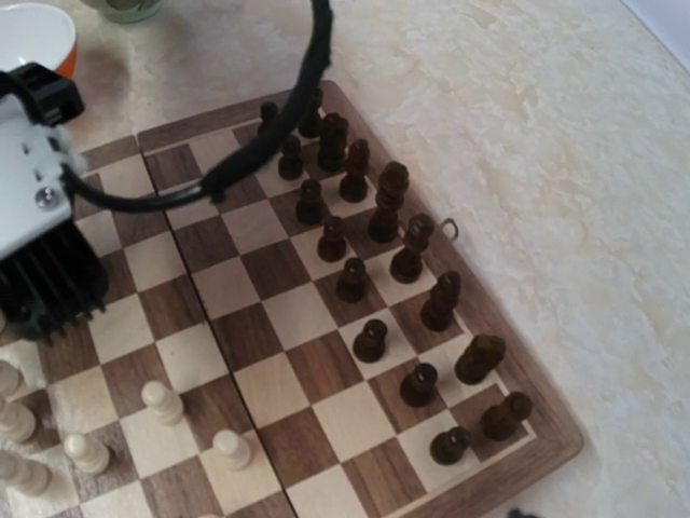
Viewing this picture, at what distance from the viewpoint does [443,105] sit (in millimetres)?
414

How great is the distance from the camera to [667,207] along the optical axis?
379 mm

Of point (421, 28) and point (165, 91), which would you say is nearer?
point (165, 91)

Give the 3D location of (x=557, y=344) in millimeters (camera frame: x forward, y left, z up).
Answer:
(312, -130, -51)

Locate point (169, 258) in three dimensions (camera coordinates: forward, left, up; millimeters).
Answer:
(293, 93, 0)

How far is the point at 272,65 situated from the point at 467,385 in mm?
292

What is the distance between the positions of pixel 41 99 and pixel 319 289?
0.163 meters

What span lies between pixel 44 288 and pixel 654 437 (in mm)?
316

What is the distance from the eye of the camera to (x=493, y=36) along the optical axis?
1.550 ft

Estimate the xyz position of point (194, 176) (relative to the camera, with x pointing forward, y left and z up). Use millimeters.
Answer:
(324, 88, 50)

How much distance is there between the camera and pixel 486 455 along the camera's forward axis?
9.84 inches

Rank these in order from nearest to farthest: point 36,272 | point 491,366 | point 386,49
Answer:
point 36,272 < point 491,366 < point 386,49

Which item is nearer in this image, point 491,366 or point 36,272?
point 36,272

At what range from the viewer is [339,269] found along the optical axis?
0.299m

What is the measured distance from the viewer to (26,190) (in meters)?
0.154

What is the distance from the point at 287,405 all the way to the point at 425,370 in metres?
0.067

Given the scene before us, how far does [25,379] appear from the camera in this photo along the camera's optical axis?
25.0cm

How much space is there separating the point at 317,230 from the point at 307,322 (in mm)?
58

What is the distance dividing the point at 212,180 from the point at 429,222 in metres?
0.143

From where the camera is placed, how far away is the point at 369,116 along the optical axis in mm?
400

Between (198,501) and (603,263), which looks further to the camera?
(603,263)

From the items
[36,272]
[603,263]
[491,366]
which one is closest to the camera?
[36,272]

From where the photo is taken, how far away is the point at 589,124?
419mm
